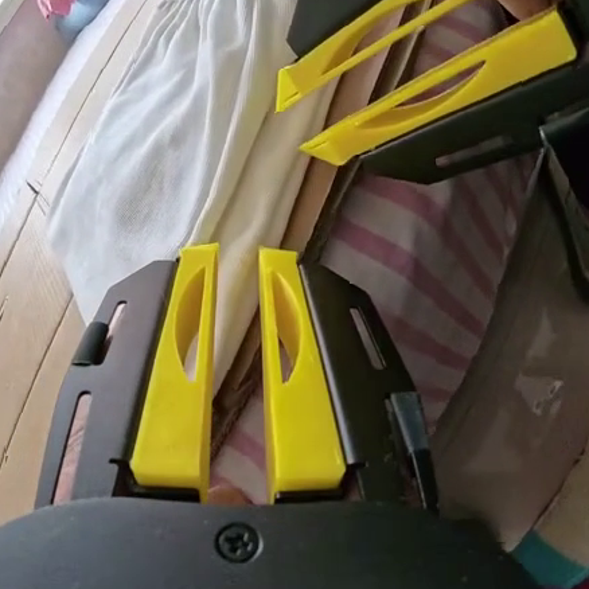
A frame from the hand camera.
depth of the point at (69, 41)
[centimeters] Round it. Don't use digits. Answer: one hundred ninety-two centimetres
Give me the depth of the point at (553, 293). [centimeters] Round it. Don't use digits. Answer: seventy-nine centimetres
From the camera's viewpoint, is the point at (507, 371) closer in than the point at (12, 508)? Return a boolean. Answer: false
